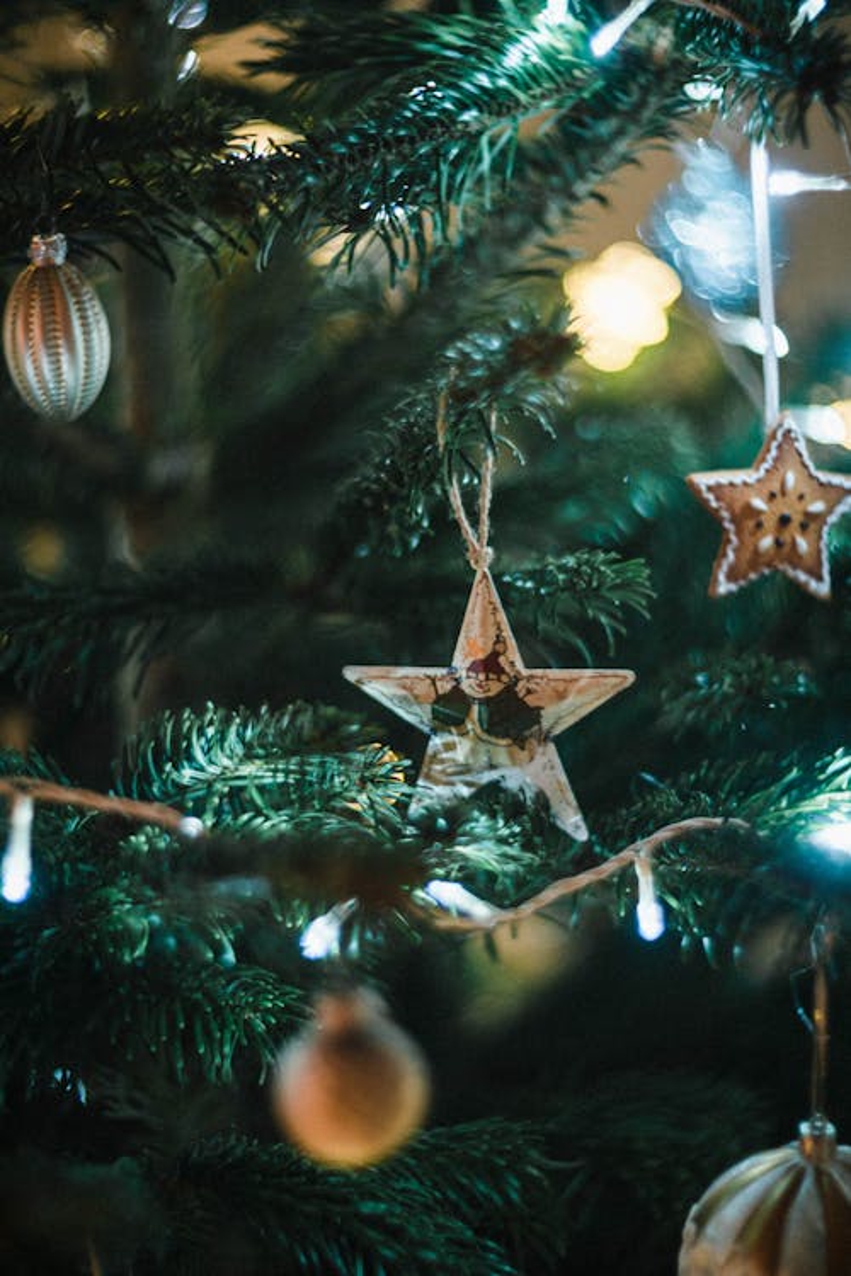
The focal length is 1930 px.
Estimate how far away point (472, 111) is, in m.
0.598
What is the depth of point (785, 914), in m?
0.606
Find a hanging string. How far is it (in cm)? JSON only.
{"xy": [765, 278], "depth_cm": 66.7}
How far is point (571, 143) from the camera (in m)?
0.623
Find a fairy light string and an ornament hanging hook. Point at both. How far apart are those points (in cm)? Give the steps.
Fairy light string: pixel (586, 877), depth ≈ 58.5 cm
Ornament hanging hook: pixel (485, 490), depth ≈ 65.9 cm
Difference in the image plane ≈ 12.6 cm
Depth difference = 65.9 − 58.5 = 7.4 cm
Distance = √(difference in the image plane² + depth difference²) = √(12.6² + 7.4²) = 14.6 cm
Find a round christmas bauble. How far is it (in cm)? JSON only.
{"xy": [351, 1082], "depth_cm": 62.9}
